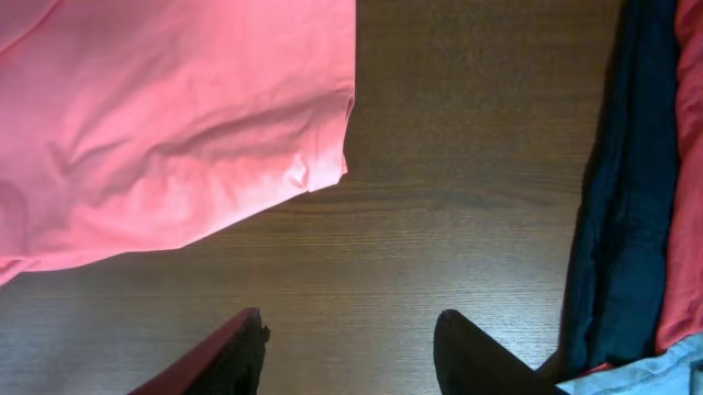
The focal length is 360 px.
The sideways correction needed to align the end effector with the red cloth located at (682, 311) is 26.9 cm to the right.
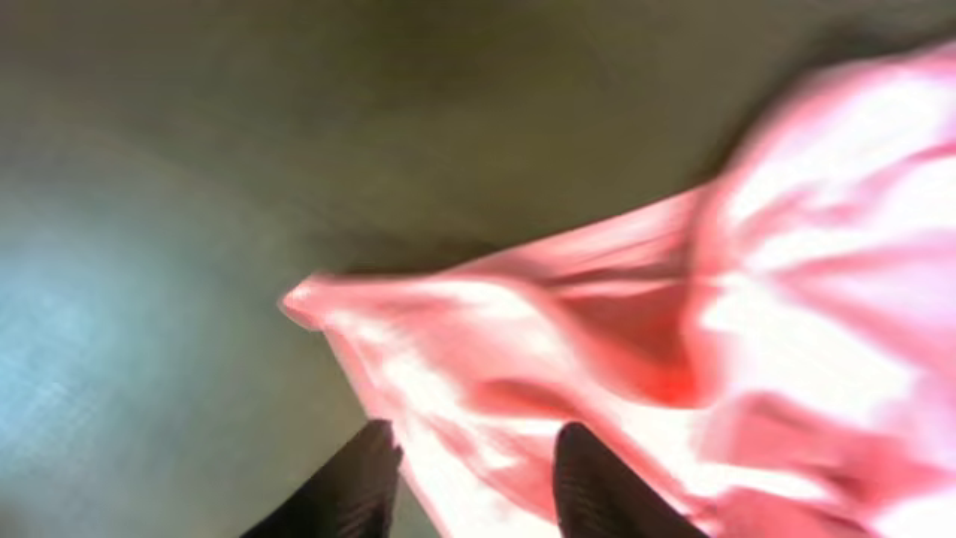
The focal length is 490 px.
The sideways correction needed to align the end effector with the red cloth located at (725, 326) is 11.1 cm to the right.
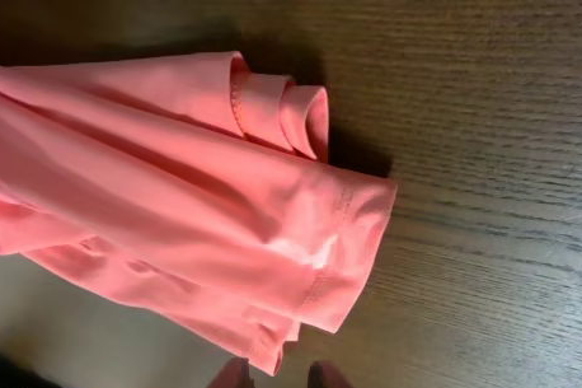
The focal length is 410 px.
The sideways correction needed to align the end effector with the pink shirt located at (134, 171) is 6.1 cm to the left.
